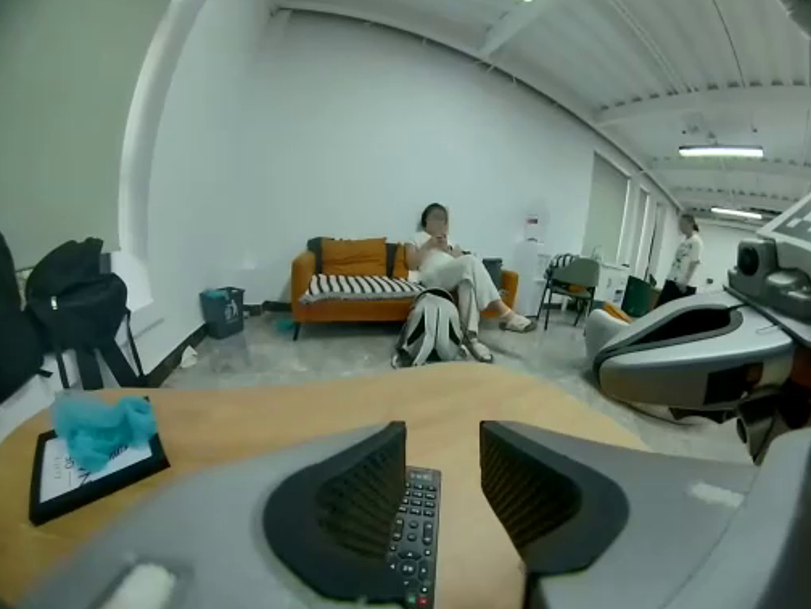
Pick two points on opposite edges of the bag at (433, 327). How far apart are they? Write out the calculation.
Physical span ≈ 33.5 cm
Edge pixels: (404, 327), (461, 327)
Apparent span = 461 - 404 = 57 px
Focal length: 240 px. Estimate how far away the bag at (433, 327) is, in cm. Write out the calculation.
Depth = focal length * physical span / apparent span = 240 * 33.5 / 57 = 141.1 cm
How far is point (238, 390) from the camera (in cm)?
31.9
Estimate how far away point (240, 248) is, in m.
1.655
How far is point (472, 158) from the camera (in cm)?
218.7
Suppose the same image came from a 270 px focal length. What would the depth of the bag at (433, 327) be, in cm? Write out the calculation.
Depth = focal length * physical span / apparent span = 270 * 33.5 / 57 = 158.7 cm
